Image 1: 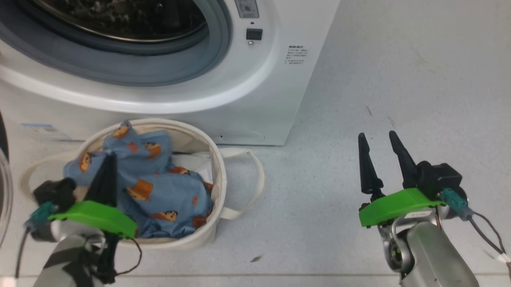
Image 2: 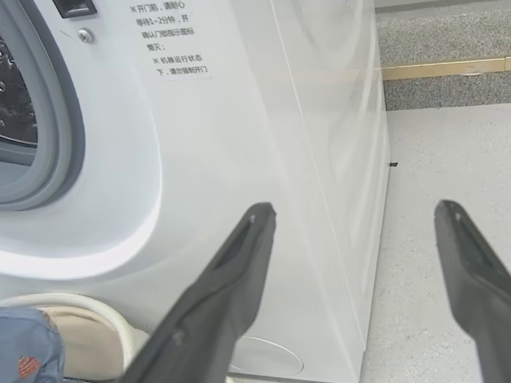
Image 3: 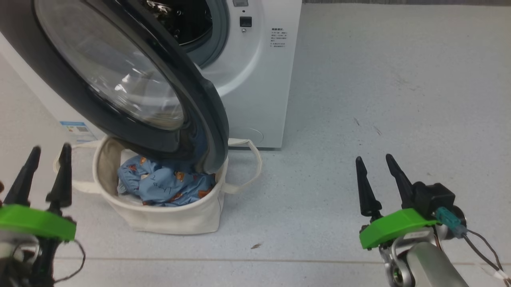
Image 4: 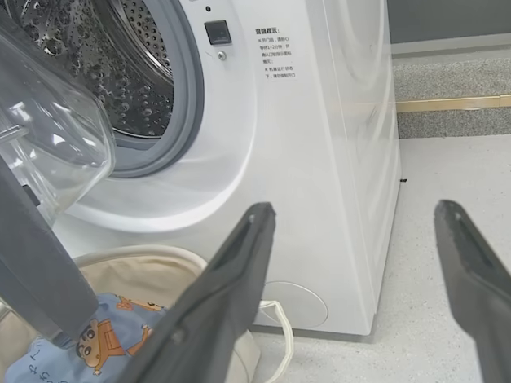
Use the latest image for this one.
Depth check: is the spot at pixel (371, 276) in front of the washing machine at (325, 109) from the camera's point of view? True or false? False.
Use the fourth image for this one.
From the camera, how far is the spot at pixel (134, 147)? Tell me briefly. It's roughly 591 mm from the lens.
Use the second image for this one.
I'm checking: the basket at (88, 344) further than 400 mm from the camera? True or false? True.
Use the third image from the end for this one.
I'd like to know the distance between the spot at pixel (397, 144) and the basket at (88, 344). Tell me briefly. I'd say 621 mm.
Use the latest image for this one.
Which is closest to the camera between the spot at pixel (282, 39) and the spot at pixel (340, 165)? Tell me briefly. Pretty sure it's the spot at pixel (282, 39).
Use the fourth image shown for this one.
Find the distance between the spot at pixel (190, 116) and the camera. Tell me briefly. About 480 mm from the camera.
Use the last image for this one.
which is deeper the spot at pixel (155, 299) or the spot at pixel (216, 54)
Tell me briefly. The spot at pixel (155, 299) is the more distant one.
